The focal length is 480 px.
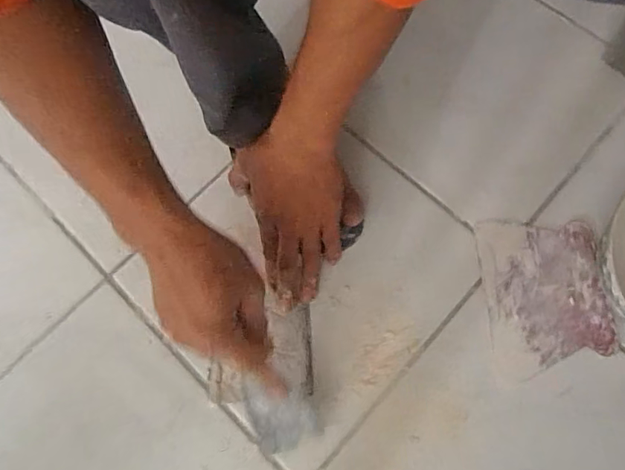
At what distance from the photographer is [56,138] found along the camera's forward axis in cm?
35.6

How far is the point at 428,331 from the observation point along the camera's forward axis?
48.5 cm

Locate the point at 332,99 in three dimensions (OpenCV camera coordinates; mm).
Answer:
(16, -104, 359)

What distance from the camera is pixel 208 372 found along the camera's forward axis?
0.506m

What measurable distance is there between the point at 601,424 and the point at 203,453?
1.271 feet

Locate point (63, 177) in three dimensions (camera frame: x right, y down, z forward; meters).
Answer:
(-0.285, -0.069, 0.598)

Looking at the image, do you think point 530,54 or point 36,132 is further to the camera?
point 530,54

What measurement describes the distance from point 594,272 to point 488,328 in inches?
5.00

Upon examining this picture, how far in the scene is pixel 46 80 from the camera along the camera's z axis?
33.4cm

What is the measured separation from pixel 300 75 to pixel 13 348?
17.08 inches

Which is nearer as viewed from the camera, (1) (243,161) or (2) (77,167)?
(2) (77,167)

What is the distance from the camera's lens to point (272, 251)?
0.490 m

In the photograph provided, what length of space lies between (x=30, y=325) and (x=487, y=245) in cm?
50.0

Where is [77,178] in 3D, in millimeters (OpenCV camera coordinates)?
(-167, -42, 372)

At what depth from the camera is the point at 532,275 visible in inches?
18.87

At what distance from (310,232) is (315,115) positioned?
0.464ft

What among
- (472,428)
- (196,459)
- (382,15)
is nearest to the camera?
(382,15)

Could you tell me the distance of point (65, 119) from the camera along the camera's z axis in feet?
1.139

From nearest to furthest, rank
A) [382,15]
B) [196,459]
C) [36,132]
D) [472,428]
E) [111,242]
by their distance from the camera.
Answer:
[382,15]
[36,132]
[472,428]
[196,459]
[111,242]

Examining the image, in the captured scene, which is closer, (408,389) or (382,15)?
(382,15)

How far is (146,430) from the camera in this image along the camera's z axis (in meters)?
0.514

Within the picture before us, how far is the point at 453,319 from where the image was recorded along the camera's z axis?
1.587 ft

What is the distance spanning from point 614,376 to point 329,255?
0.306 metres
